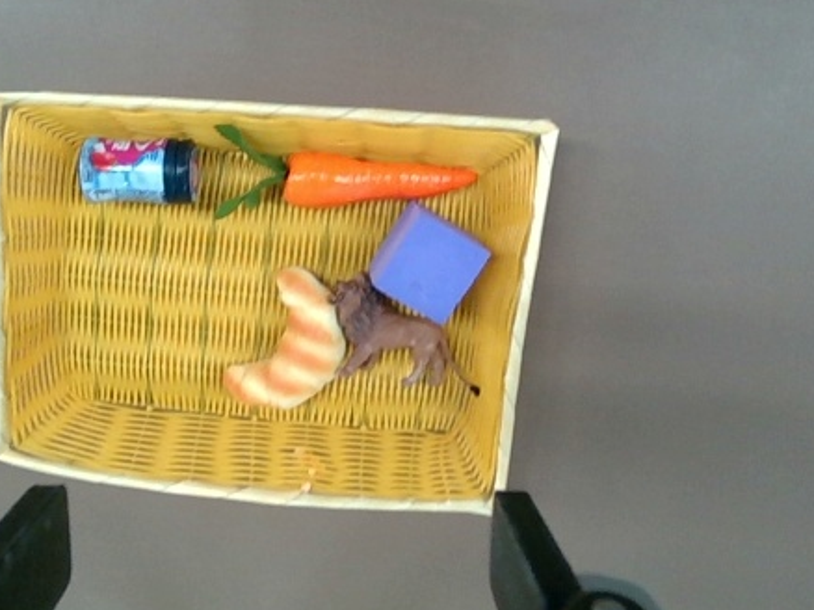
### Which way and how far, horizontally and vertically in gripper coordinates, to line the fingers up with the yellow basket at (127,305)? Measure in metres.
0.152 m left, 0.037 m down

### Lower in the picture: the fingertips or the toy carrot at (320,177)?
the fingertips

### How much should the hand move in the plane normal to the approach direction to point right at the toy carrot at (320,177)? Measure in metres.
0.004 m right, 0.066 m up

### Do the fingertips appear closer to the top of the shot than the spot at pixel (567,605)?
yes

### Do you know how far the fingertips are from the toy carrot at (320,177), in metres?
0.372 m

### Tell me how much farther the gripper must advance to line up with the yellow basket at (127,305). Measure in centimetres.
41.3 cm

